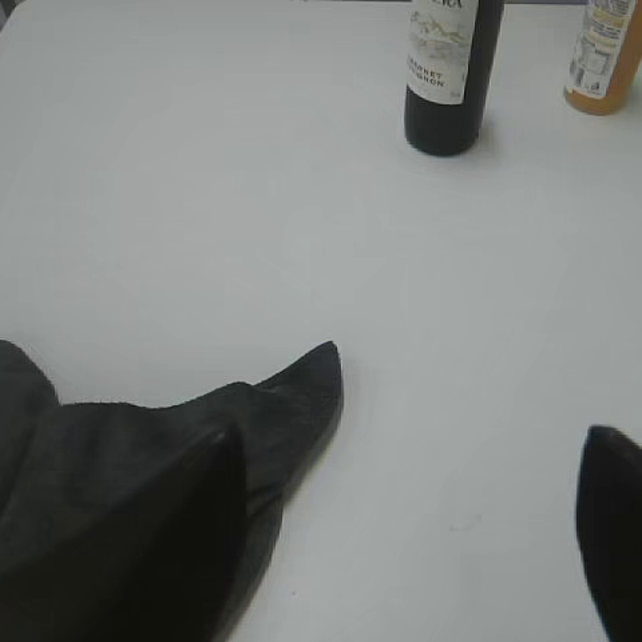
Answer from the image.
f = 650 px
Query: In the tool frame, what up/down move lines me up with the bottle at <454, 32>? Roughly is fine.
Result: 0.09 metres up
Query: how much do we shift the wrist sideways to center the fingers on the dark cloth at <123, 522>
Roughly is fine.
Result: 0.04 metres left
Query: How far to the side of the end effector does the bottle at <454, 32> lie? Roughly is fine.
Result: 0.03 metres right
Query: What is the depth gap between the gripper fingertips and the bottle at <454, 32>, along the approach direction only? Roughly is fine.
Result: 0.32 metres
